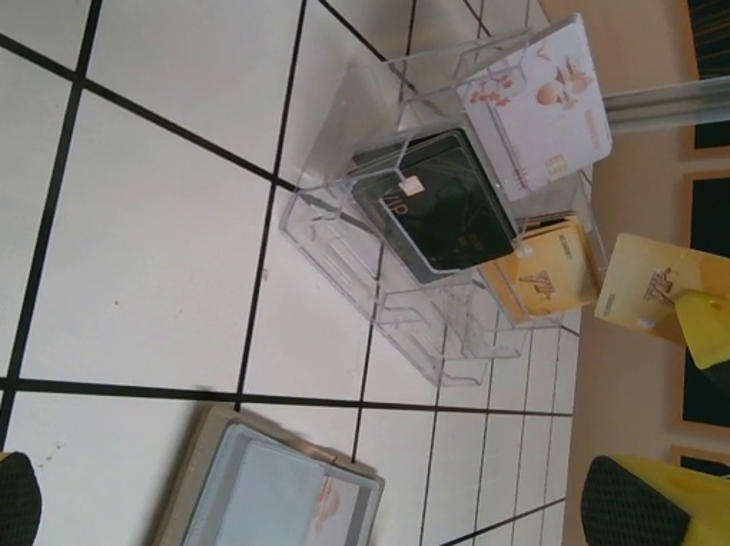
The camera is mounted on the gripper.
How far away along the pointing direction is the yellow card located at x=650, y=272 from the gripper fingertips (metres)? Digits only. 0.190
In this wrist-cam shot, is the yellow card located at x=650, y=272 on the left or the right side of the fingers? right
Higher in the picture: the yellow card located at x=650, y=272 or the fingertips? the yellow card located at x=650, y=272
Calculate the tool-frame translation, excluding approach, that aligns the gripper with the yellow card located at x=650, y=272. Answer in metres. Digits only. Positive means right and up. 0.176, -0.054
